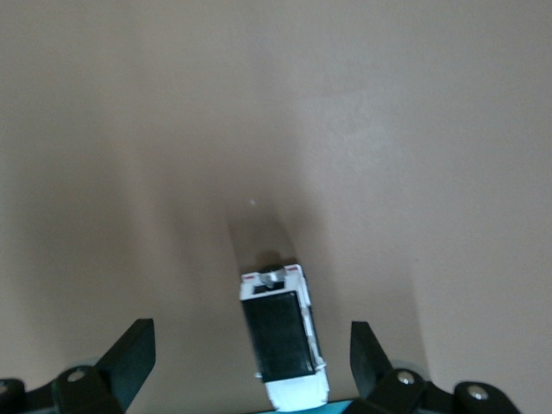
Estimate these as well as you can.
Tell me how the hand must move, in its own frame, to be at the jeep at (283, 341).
right 0.015 meters / down 0.047 meters / forward 0.075 meters
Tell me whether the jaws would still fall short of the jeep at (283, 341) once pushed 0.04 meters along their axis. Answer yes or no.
yes
